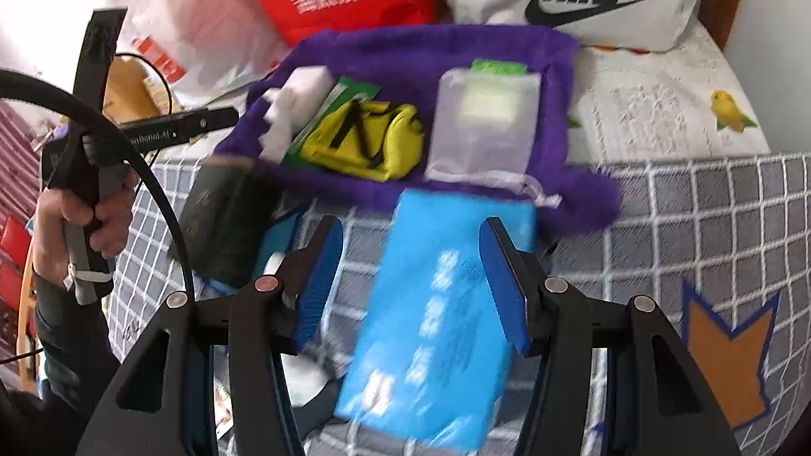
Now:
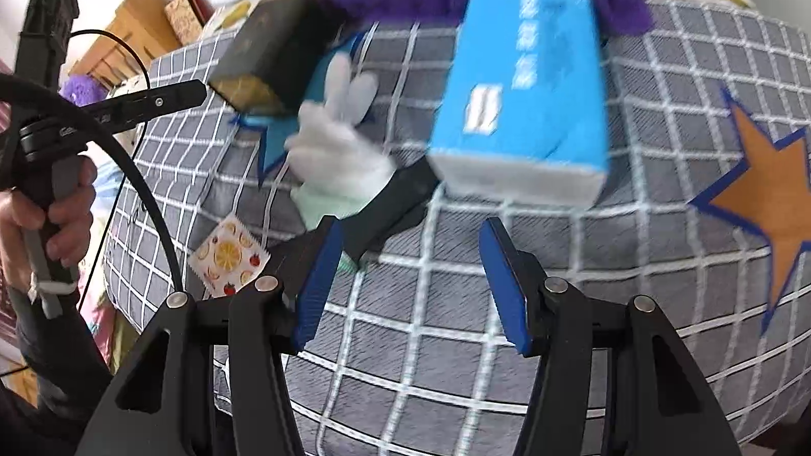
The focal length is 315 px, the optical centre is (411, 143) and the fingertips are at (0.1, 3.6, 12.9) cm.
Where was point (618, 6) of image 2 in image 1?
[576, 204]
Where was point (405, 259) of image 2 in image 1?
[337, 442]
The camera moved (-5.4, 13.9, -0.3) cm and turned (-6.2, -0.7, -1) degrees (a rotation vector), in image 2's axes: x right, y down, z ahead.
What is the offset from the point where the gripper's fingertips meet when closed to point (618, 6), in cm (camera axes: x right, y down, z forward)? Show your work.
In image 1: (576, 204)
Lens distortion: too large to triangulate
Estimated depth ≈ 20.3 cm
Right of the camera ≈ 17.3 cm
Down from the camera ≈ -11.5 cm
Offset = (right, down, depth) - fingertips = (17.3, -11.5, 20.3) - (0.1, 3.6, 12.9) = (17.2, -15.1, 7.4) cm
Between the fingers? no
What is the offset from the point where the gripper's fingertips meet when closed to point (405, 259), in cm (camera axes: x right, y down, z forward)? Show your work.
In image 1: (337, 442)
Lens distortion: too large to triangulate
Estimated depth ≈ 17.9 cm
Right of the camera ≈ -0.4 cm
Down from the camera ≈ 7.0 cm
Offset = (right, down, depth) - fingertips = (-0.4, 7.0, 17.9) - (0.1, 3.6, 12.9) = (-0.5, 3.4, 5.0) cm
Between the fingers? no
